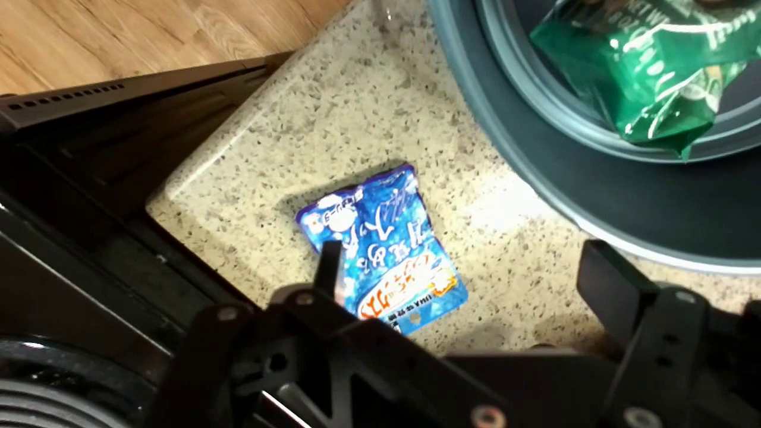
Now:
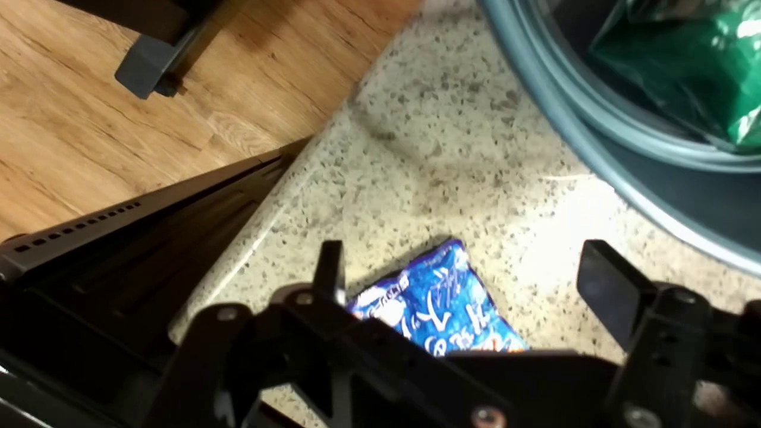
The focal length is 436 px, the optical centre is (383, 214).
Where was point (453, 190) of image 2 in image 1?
[415, 121]
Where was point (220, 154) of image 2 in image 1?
[204, 51]
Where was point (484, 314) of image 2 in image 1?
[422, 232]
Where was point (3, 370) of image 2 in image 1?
[2, 206]
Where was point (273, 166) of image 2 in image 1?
[256, 74]
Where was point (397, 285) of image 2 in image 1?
[352, 197]
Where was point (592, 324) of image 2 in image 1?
[510, 257]
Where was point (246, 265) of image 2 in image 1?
[222, 157]
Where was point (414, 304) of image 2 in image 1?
[364, 214]
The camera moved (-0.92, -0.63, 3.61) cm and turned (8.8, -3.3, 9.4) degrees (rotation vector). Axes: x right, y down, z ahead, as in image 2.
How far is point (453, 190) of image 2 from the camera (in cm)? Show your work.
Match in image 1: (415, 121)
Lens distortion: small
Without the rotation = (415, 121) rotated by (-8.8, 3.3, -9.4) degrees = (429, 183)
Disparity in x = 429 − 453 = -24 px
Pixels from centre = 429 − 383 = 46 px
Depth = (focal length × move right − pixels from centre × move ahead) ÷ disparity = (436 × (-0.92) − 46 × 3.61) ÷ (-24) = (-401.12 − 166.06) ÷ (-24) = -567.18 ÷ (-24) = 23.6 cm
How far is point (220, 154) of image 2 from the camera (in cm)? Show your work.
Match in image 1: (204, 51)
Lens distortion: small
Without the rotation = (204, 51) rotated by (-8.8, 3.3, -9.4) degrees = (222, 153)
Disparity in x = 222 − 220 = 2 px, too small to triangulate
Depth by eye ≈ 106.4 cm
